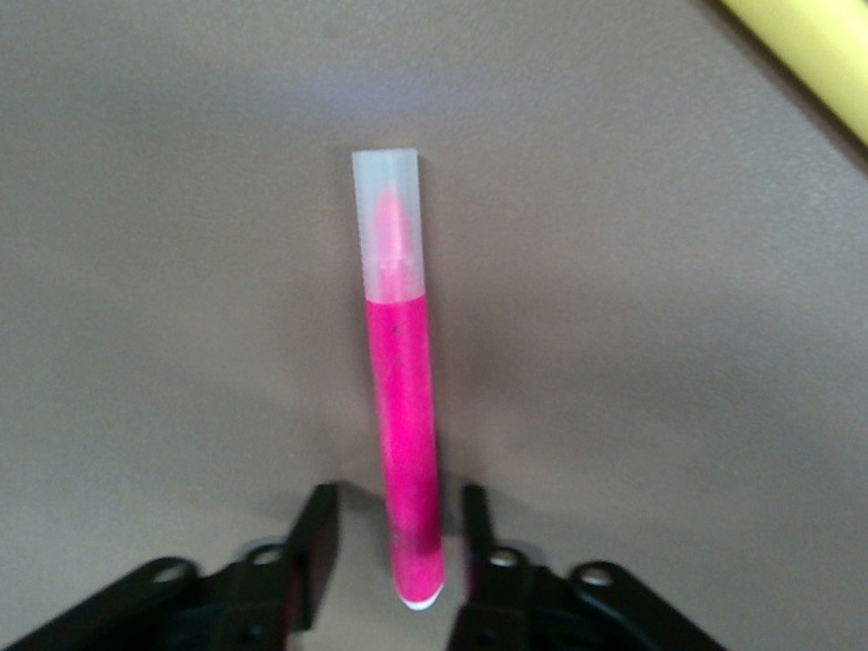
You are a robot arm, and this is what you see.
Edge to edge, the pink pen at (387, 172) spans 1.4 centimeters.
